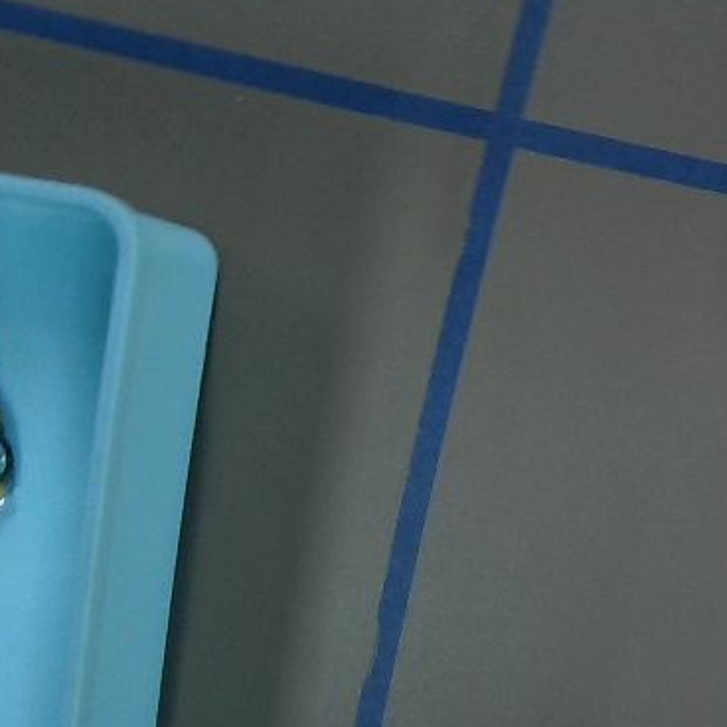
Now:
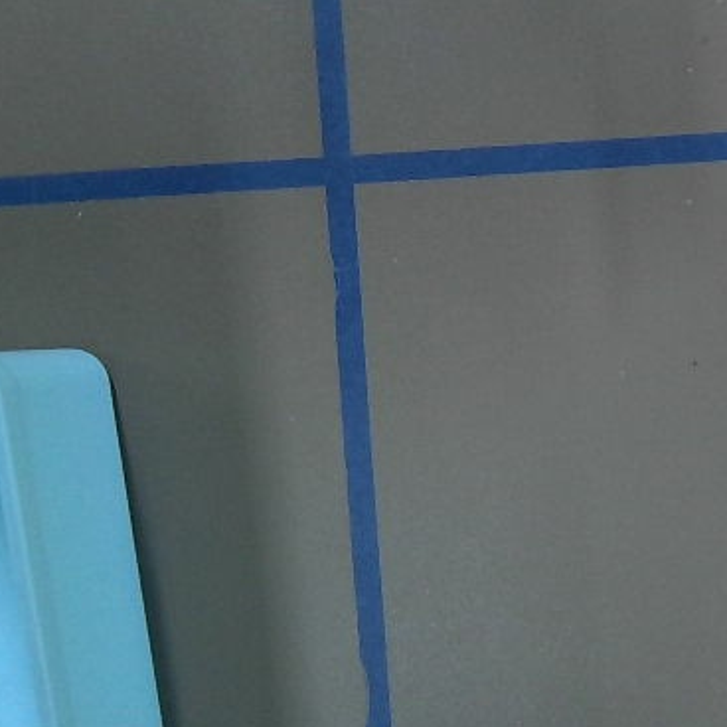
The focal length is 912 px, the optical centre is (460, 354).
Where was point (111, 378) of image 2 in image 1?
[220, 269]
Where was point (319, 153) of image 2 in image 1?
[492, 106]
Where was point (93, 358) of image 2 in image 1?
[210, 245]
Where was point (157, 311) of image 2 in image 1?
[284, 216]
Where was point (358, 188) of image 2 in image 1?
[517, 153]
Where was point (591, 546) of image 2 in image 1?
[639, 576]
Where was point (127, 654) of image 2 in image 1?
[161, 545]
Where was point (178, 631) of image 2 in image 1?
[211, 535]
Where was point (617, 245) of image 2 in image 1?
out of view
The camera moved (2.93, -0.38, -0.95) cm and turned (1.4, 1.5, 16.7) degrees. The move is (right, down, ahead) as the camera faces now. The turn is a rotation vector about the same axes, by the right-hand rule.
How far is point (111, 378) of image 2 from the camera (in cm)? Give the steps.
Match in image 1: (220, 269)
Lens distortion: small
With the camera's turn undone = (220, 269) rotated by (-1.4, -1.5, -16.7) degrees = (184, 367)
Disparity in x = 184 - 111 = 73 px
Pixels from centre = 184 - 460 = -276 px
Depth = (focal length * move right - pixels from centre * move ahead) / disparity = (912 * 2.93 - (-276) * (-0.95)) / 73 = (2672.16 - 262.2) / 73 = 2409.96 / 73 = 33.0 cm
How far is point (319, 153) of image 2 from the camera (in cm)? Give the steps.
Match in image 1: (492, 106)
Lens distortion: small
With the camera's turn undone = (492, 106) rotated by (-1.4, -1.5, -16.7) degrees = (399, 134)
Disparity in x = 399 - 319 = 80 px
Pixels from centre = 399 - 460 = -61 px
Depth = (focal length * move right - pixels from centre * move ahead) / disparity = (912 * 2.93 - (-61) * (-0.95)) / 80 = (2672.16 - 57.95) / 80 = 2614.21 / 80 = 32.7 cm
